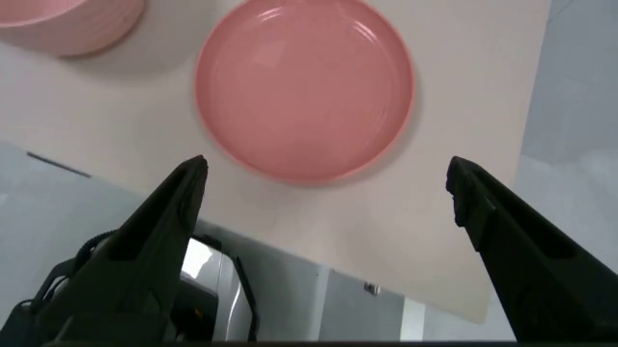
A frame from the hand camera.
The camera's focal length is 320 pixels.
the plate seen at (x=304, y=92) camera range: 10.1 inches.
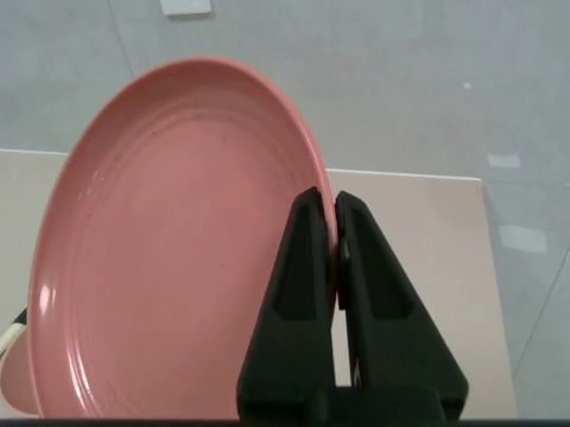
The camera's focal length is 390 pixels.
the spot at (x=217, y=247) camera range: 6.2 inches.
